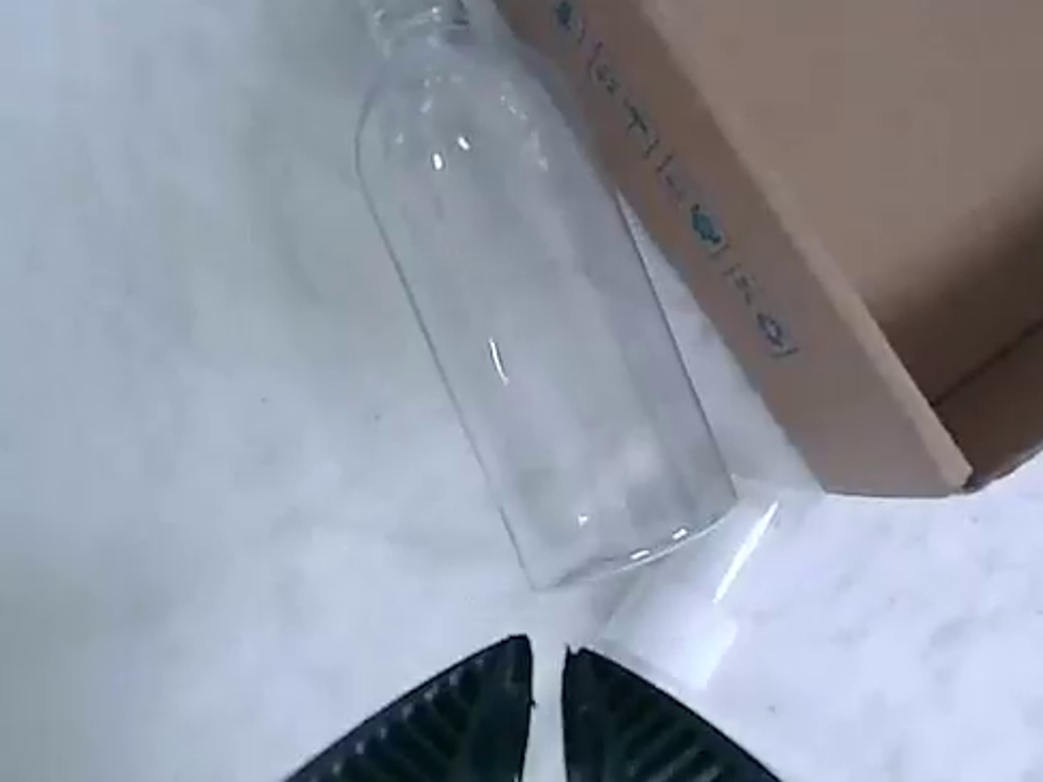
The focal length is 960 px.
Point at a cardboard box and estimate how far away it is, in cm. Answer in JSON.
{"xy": [947, 215], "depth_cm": 22.9}
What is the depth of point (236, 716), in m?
0.199
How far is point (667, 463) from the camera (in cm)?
22.1
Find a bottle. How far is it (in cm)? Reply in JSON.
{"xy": [510, 245], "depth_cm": 20.4}
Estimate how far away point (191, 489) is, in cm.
19.5
